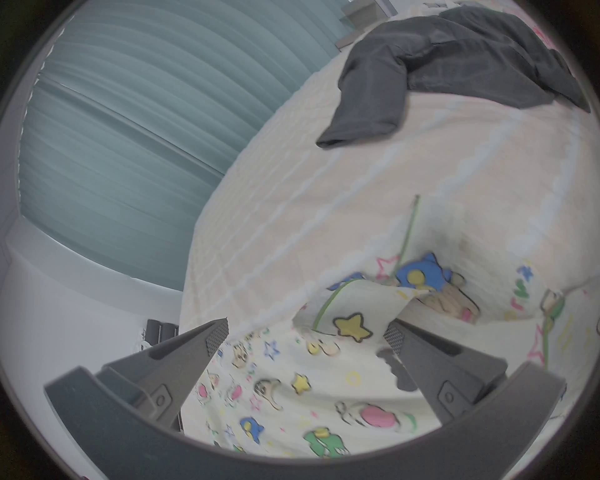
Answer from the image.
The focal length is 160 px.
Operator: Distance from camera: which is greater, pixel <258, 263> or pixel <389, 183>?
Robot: Of the pair pixel <258, 263> and pixel <389, 183>, the one farther out is pixel <258, 263>.
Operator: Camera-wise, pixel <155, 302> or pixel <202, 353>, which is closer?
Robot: For pixel <155, 302> versus pixel <202, 353>, closer to the camera is pixel <202, 353>.
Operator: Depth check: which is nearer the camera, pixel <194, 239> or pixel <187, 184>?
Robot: Of pixel <194, 239> and pixel <187, 184>, the lower depth value goes to pixel <194, 239>.
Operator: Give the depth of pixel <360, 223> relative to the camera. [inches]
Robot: Measured from the camera, pixel <360, 223> is 6.1 in away.
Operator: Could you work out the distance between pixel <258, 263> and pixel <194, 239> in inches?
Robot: A string stretched from pixel <258, 263> to pixel <194, 239> would measure 30.6 in.
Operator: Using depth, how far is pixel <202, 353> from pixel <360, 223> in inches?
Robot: The distance of pixel <202, 353> from pixel <360, 223> is about 6.2 in.
